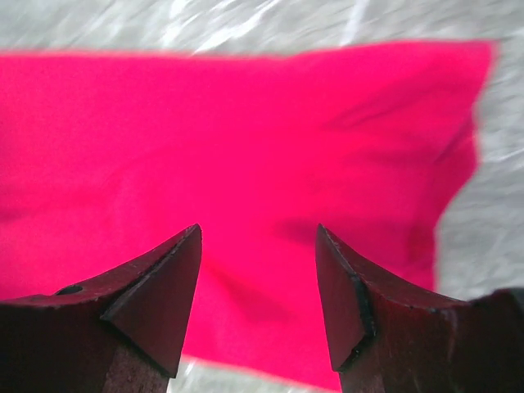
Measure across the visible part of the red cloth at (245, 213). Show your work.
Actual span ~ 21.2 cm
Edges: (245, 59), (245, 366)
Span in pixels = 366 - 59 = 307 px
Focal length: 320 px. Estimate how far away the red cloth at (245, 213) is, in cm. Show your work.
Depth = focal length * actual span / span in pixels = 320 * 21.2 / 307 = 22.1 cm
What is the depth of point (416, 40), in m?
0.188
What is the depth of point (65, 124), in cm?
21.6
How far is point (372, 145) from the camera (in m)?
0.197
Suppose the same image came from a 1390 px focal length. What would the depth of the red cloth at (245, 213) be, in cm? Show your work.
Depth = focal length * actual span / span in pixels = 1390 * 21.2 / 307 = 96.0 cm
